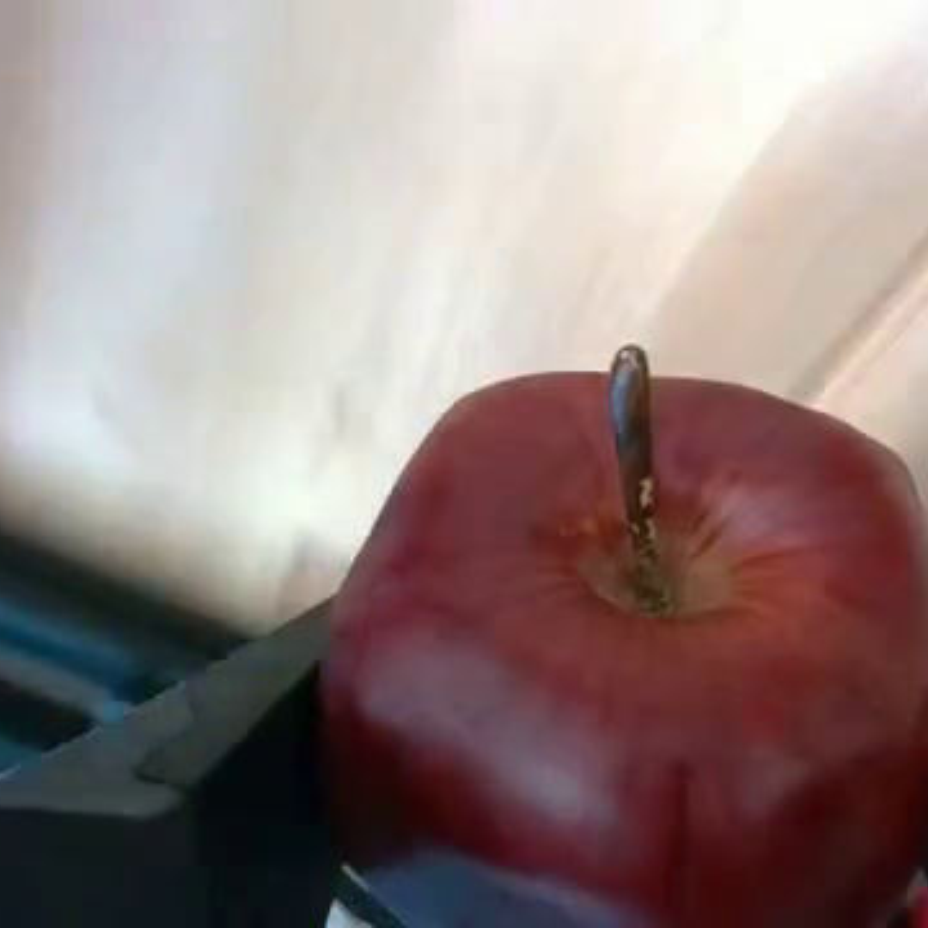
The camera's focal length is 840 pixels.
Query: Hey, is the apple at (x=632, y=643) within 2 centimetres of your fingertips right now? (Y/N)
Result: N
